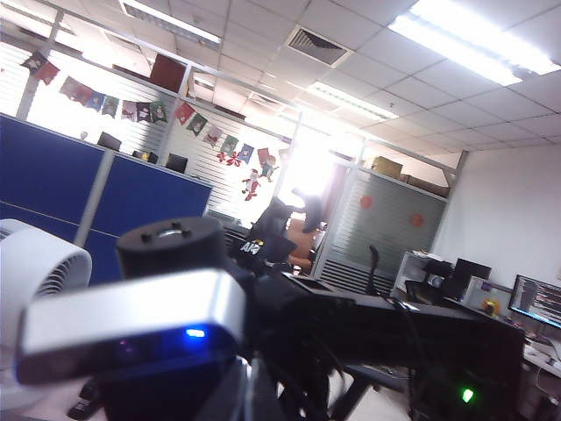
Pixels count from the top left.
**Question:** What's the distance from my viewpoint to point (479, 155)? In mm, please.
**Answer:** 5034 mm

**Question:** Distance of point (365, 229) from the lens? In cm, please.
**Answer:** 523.9 cm

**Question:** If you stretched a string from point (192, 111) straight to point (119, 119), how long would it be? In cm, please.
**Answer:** 80.3 cm

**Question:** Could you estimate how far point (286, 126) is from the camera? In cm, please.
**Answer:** 538.1 cm

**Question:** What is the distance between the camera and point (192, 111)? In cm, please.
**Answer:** 467.6 cm

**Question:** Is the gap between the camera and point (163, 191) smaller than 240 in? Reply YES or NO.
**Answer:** YES

